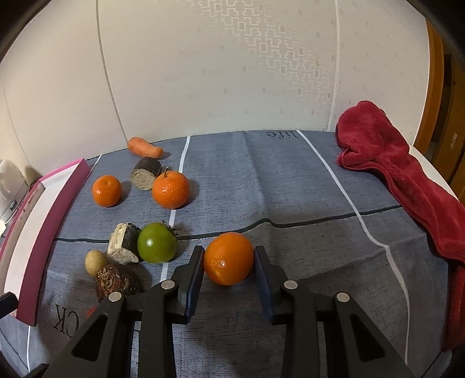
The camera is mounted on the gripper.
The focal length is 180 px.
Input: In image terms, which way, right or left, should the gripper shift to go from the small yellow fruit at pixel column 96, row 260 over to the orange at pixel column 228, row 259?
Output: right
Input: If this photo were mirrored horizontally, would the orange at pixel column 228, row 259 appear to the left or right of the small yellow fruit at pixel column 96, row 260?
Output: left
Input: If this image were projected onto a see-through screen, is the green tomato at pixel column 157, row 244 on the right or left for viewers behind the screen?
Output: right
